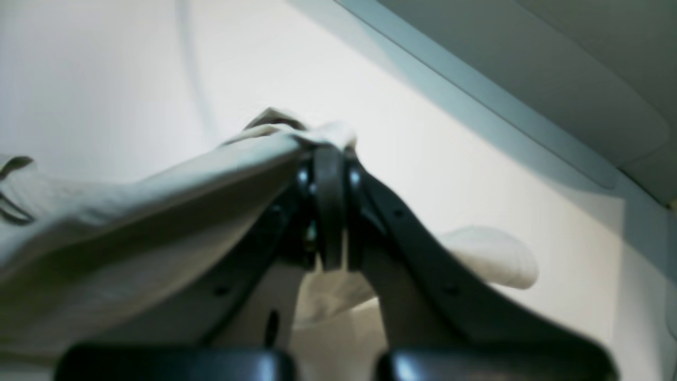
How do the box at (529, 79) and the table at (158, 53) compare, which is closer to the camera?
The table
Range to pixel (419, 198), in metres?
0.335m
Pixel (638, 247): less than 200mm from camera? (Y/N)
N
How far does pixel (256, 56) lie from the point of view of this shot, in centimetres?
35.8cm
